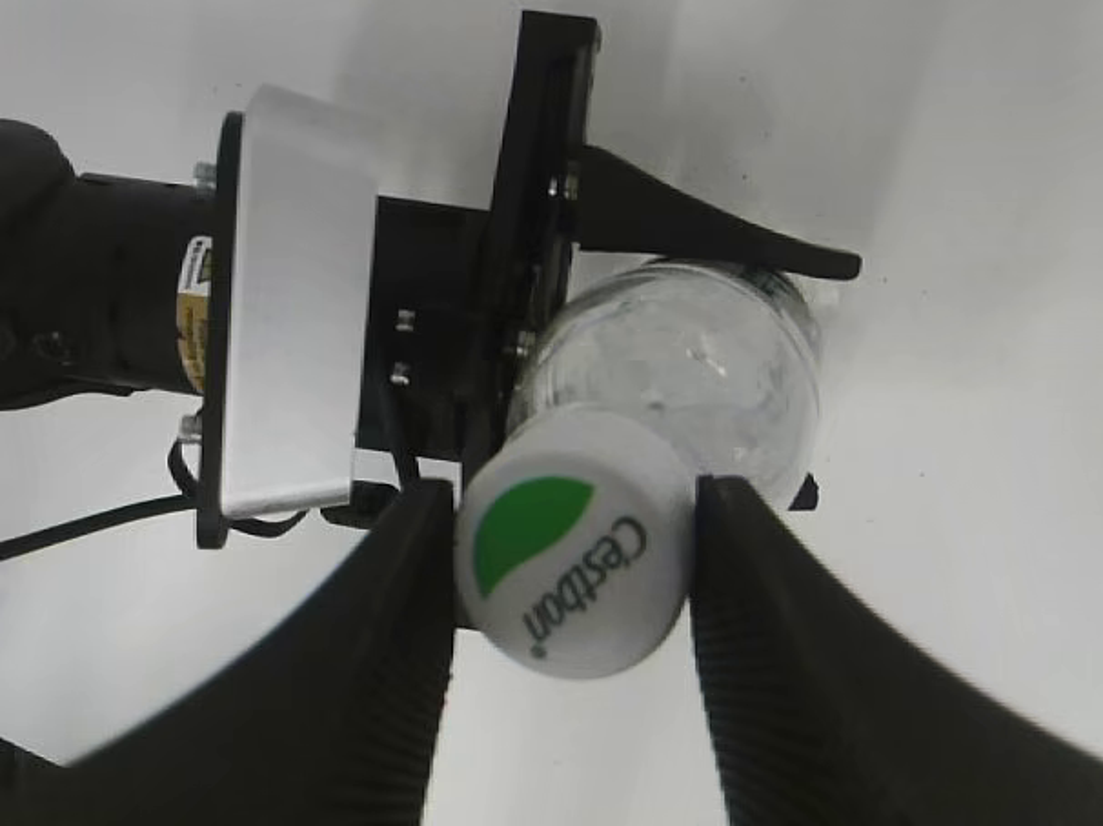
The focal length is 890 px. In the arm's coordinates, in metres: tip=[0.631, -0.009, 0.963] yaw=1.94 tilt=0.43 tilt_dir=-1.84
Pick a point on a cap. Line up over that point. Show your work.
Cap: pixel (574, 570)
Spot straight below the gripper: (578, 543)
Error right in the picture ≈ 0.002 m
Error up in the picture ≈ 0.000 m
Picture right, in the arm's axes = (cos(yaw), sin(yaw)) = (cos(1.94), sin(1.94)) = (-0.361, 0.933)
Picture up, in the arm's axes = (-sin(yaw), cos(yaw)) = (-0.933, -0.361)
Move = error right × picture right + error up × picture up = 0.002 × (-0.361, 0.933) + 0.000 × (-0.933, -0.361) = (-0.001, 0.002) m
New position = tip + move = (0.631, -0.009) + (-0.001, 0.002) = (0.630, -0.007) m
Distance to move = √((-0.001)² + 0.002²) = 0.002 m
Lined up already (within 0.02 m)? 0.002 < 0.02, so yes
